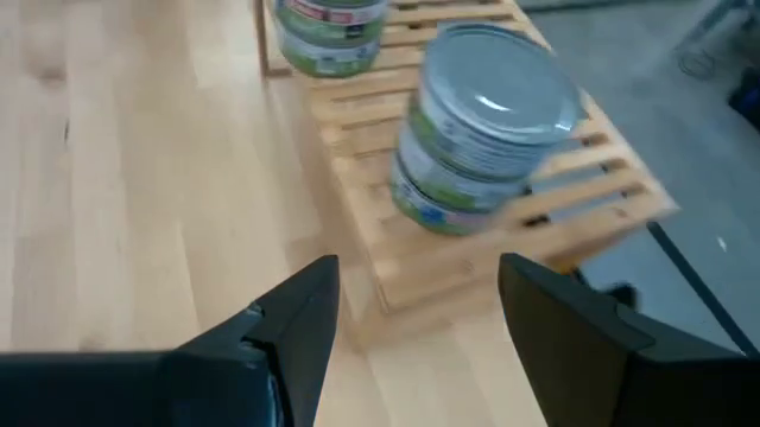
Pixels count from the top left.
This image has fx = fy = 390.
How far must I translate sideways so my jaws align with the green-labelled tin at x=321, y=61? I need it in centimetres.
5.4 to the left
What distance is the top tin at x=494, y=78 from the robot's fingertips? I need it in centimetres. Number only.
13.9
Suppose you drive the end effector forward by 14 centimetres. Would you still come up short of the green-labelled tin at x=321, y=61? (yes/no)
yes
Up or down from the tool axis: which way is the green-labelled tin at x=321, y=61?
up
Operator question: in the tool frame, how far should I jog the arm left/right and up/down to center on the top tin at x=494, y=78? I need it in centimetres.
5.2 to the right / 5.1 up
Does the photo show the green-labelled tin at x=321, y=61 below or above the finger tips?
above
